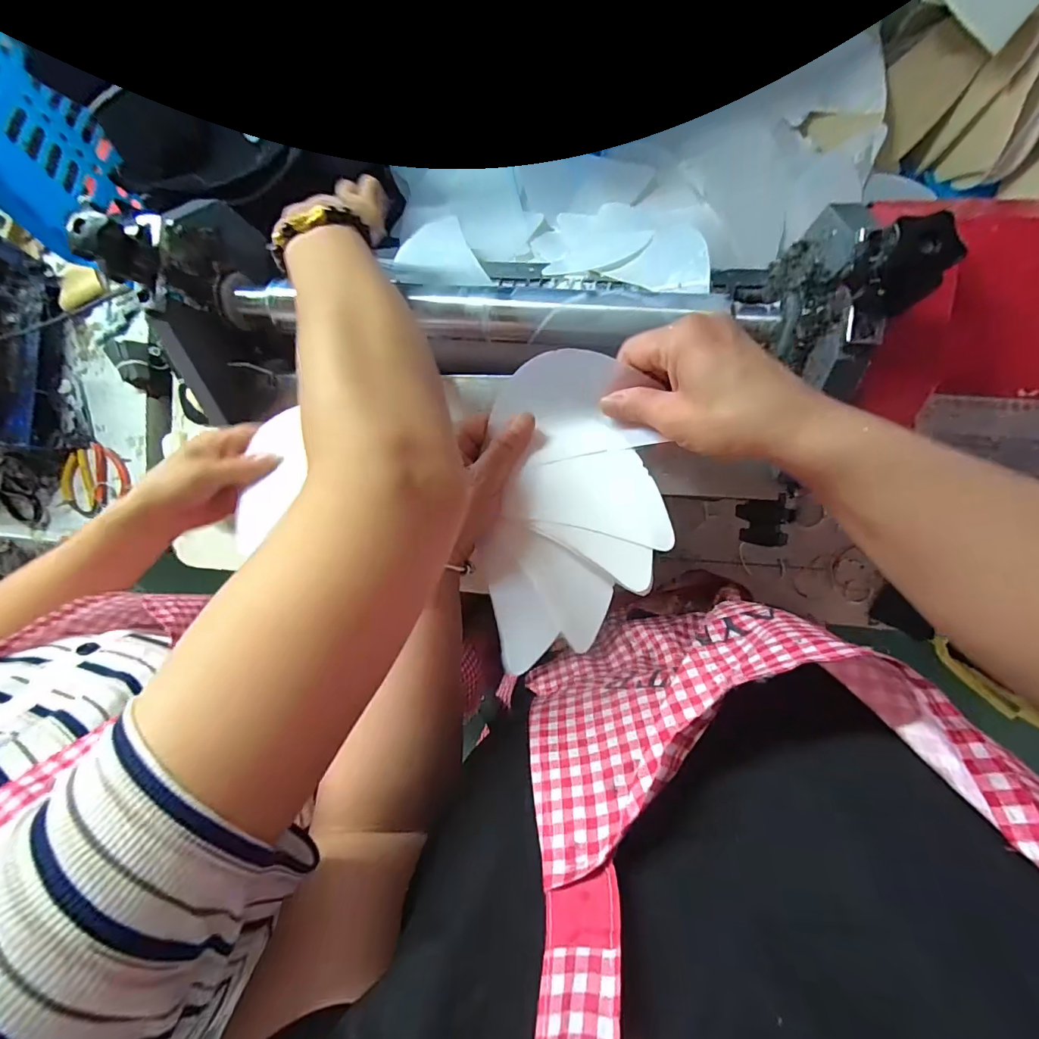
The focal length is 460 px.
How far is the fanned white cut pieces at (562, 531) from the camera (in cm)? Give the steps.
Edges: (556, 350), (521, 675)
True size ≈ 22.6 cm
Size in the image = sqrt((556 - 521)^2 + (675 - 350)^2) = 327 px
Distance from the camera = focal length * true size / size in the image = 460 * 22.6 / 327 = 31.8 cm
